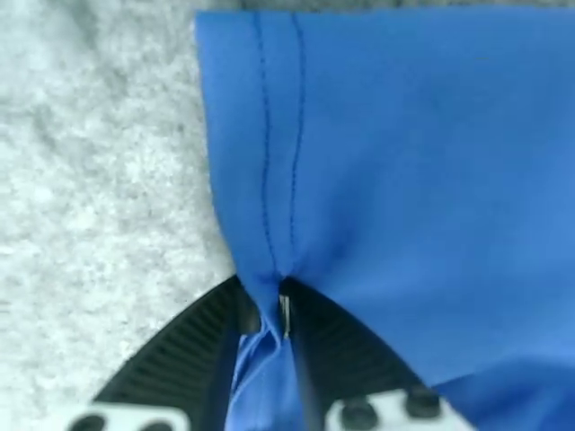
Input: depth from camera for the spot at pixel (143, 123)
Use metres.
Output: Around 0.091 metres
Input: Is the spot at pixel (22, 311) more remote from the camera than the spot at pixel (559, 102)? Answer yes or no.
Output: Yes
Input: Tell me which of the spot at pixel (471, 91) and the spot at pixel (360, 286) is more distant from the lens.
Output: The spot at pixel (360, 286)
Input: Estimate the real-world distance between the spot at pixel (471, 91) and the spot at pixel (22, 311). Use metres.
Output: Around 0.135 metres
